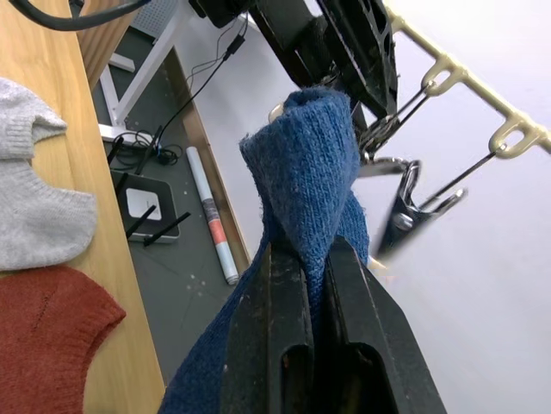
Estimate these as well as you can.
Can you tell how far point x=343, y=135 is from the camera? 0.076 m
Report the point-to-point distance between point x=151, y=59 and point x=7, y=130. 0.967 m
How much distance separates the camera from point x=151, y=59? 1.090 m
State how much farther from the camera point x=60, y=195 is than point x=388, y=311. 0.184 m
Checking: how far is point x=171, y=213 from my camera right now? 1.098 m
Distance from camera: which is greater, point x=83, y=348 or point x=7, y=130? point x=7, y=130
